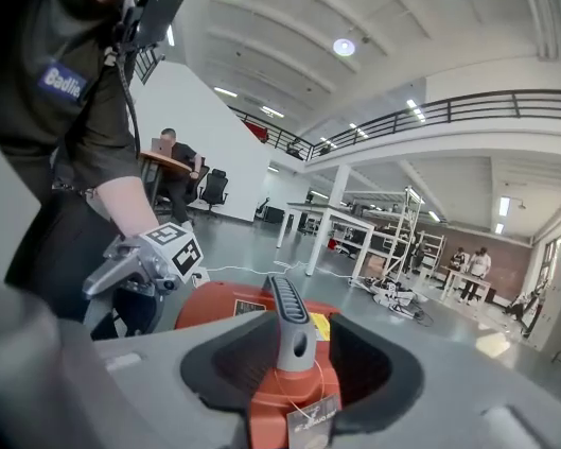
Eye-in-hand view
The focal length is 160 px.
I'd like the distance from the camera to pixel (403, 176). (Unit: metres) 3.7 metres
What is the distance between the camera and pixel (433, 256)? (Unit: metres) 4.8 metres
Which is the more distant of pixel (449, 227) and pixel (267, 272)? Pixel (449, 227)
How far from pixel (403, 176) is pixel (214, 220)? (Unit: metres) 5.1 metres
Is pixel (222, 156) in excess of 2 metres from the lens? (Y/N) Y
